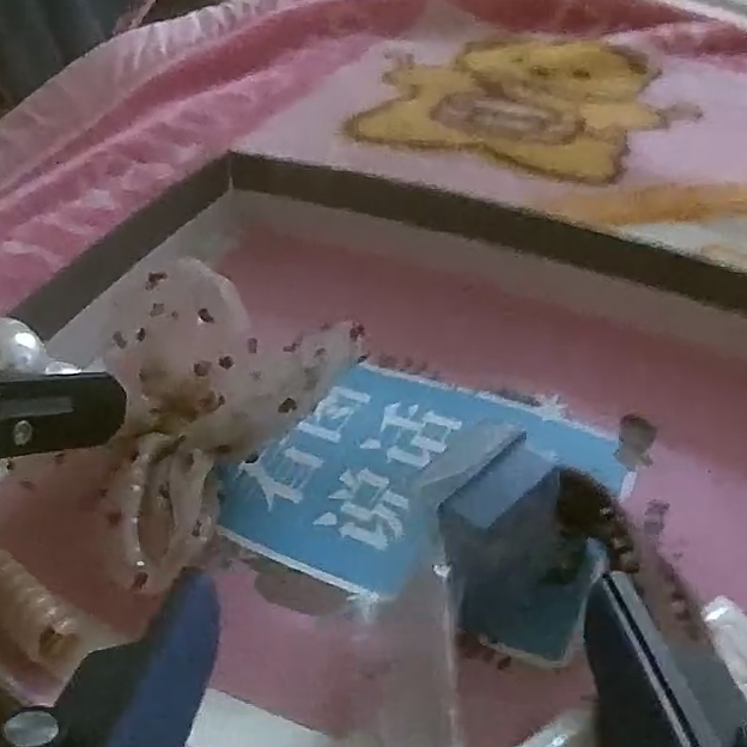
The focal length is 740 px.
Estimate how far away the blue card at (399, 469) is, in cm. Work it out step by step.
Actual span: about 10.5 cm
Opposite edges: (236, 548), (531, 407)
Span in the image = sqrt((531 - 236)^2 + (548 - 407)^2) = 327 px
Depth = focal length * actual span / span in the image = 740 * 10.5 / 327 = 23.8 cm
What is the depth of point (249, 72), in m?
0.473
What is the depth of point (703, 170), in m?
0.366
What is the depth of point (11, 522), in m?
0.203
